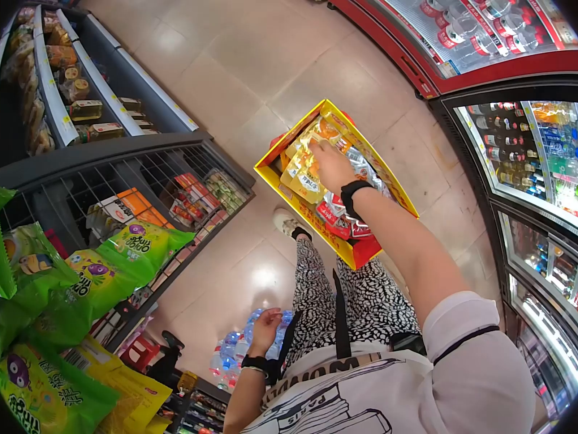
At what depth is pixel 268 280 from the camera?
1.305 m

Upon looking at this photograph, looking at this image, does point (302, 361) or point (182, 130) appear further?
point (182, 130)

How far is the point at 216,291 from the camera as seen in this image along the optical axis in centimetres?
135.7

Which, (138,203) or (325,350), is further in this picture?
(138,203)

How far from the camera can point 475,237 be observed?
1060mm

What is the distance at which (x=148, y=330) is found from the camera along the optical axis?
5.161ft

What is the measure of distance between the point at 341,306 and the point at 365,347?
112 mm

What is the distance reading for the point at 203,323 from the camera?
1.500 meters

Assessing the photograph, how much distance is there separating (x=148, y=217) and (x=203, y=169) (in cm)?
42.8

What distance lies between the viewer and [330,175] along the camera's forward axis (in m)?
0.428

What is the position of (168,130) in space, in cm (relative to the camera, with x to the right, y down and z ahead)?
(-55.9, -40.1, 86.2)

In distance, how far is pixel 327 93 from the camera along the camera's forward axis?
92.9 centimetres

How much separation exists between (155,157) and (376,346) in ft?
2.311

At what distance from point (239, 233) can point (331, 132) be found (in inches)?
32.66

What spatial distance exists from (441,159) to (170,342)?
2482mm

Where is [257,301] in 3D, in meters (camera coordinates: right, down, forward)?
(-0.209, 0.552, 1.376)

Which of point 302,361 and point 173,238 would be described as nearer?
point 173,238

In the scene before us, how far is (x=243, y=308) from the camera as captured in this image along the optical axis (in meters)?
1.415

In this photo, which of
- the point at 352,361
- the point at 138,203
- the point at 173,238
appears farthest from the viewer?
the point at 138,203

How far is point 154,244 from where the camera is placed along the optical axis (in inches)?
11.01

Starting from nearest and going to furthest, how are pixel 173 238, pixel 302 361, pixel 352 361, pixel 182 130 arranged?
pixel 352 361 < pixel 173 238 < pixel 302 361 < pixel 182 130

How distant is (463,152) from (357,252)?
860 millimetres

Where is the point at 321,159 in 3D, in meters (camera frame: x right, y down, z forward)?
(0.068, -0.120, 0.449)
